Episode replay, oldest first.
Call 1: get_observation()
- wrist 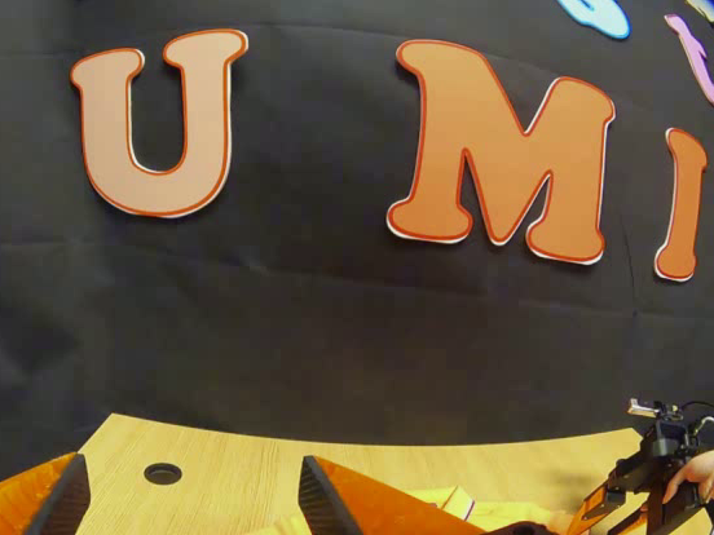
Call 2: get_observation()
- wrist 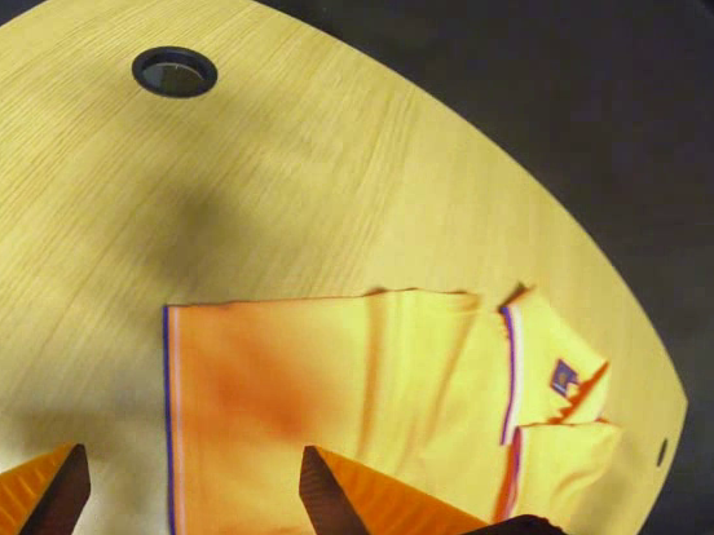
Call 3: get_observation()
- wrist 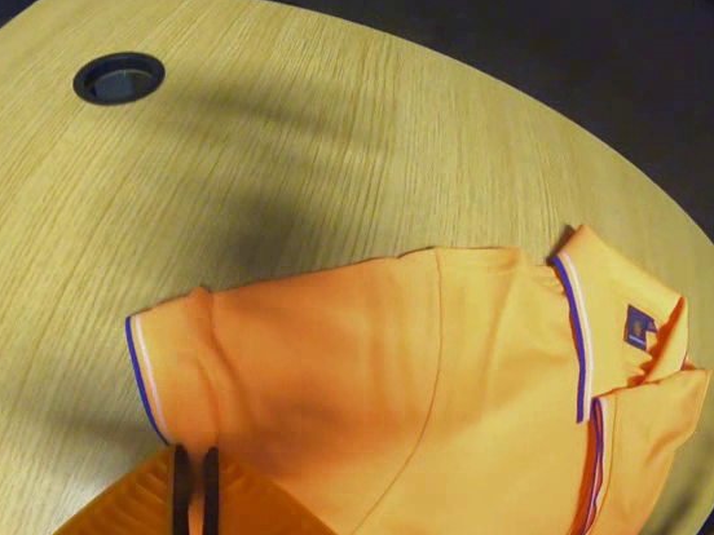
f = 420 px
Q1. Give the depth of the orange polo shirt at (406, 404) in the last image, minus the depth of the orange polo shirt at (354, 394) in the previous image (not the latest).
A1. -4.3 centimeters.

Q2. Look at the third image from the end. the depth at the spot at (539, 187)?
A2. Approximately 55.2 centimeters.

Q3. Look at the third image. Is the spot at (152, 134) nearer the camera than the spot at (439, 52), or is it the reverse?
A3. The spot at (152, 134).

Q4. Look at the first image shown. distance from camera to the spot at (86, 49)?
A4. Approximately 49.5 centimeters.

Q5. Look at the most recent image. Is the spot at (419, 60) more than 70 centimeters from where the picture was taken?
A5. Nope.

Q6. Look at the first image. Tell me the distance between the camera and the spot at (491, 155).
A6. Approximately 54.6 centimeters.

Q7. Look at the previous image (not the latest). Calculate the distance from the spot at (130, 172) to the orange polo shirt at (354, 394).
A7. Approximately 18.4 centimeters.

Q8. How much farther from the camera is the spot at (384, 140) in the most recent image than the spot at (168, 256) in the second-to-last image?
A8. 4.4 centimeters.

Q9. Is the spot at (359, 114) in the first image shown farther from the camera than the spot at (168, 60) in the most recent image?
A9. Yep.

